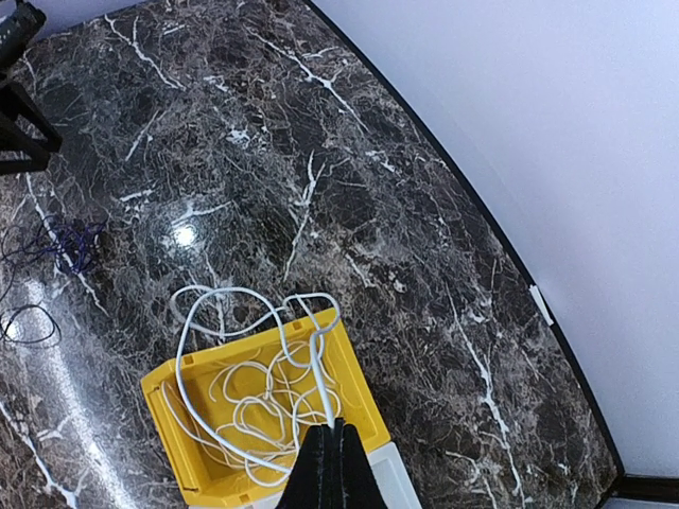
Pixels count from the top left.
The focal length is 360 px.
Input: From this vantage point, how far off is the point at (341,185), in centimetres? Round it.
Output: 43 cm or so.
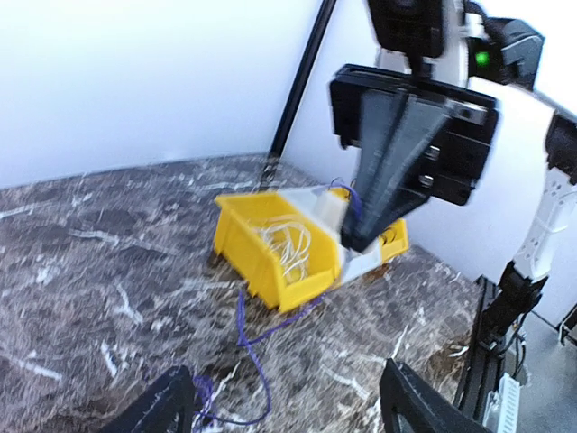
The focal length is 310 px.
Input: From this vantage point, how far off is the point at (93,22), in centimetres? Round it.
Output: 39 cm or so.
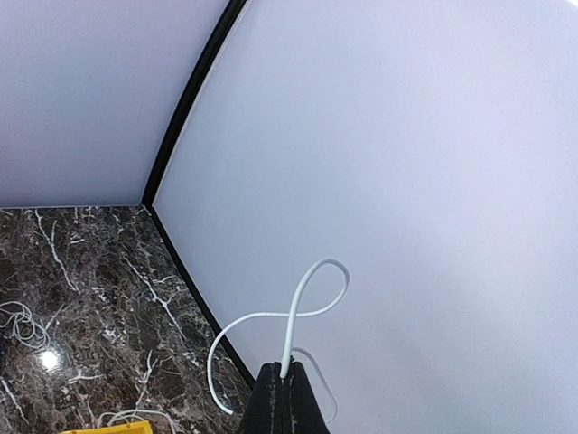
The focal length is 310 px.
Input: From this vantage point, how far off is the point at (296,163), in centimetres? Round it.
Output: 57 cm or so.
